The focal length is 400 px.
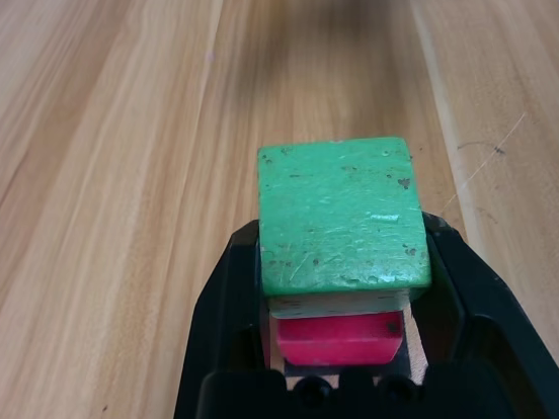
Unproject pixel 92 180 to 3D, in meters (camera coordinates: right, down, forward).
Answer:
(-0.107, -0.017, 0.227)

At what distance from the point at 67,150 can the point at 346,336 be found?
0.686 feet

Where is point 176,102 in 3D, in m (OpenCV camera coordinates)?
(-0.065, -0.068, 0.252)

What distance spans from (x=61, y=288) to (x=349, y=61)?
0.688ft

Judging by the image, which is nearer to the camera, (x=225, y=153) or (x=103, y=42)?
(x=225, y=153)

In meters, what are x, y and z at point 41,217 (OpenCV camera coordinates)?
(-0.131, 0.004, 0.217)

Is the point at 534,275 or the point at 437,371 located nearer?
the point at 437,371

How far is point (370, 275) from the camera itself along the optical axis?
0.09m

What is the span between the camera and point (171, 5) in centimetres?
31.4

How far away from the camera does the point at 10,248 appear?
0.684 ft

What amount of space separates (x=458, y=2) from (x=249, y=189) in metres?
0.20

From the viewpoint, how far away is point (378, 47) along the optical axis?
10.05 inches

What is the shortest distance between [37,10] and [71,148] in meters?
0.18

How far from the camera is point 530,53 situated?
0.23 m

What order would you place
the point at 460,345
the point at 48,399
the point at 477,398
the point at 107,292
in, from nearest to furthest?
the point at 477,398, the point at 460,345, the point at 48,399, the point at 107,292

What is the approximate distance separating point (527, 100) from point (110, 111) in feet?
0.81

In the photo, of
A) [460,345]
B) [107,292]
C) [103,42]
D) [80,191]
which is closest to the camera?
[460,345]

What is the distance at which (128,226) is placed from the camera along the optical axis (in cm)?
20.7

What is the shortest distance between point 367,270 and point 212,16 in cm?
27.2

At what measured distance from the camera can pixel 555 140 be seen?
20.0cm

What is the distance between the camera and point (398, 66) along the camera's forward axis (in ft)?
0.80

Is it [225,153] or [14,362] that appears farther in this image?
[225,153]

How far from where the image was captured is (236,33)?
283mm
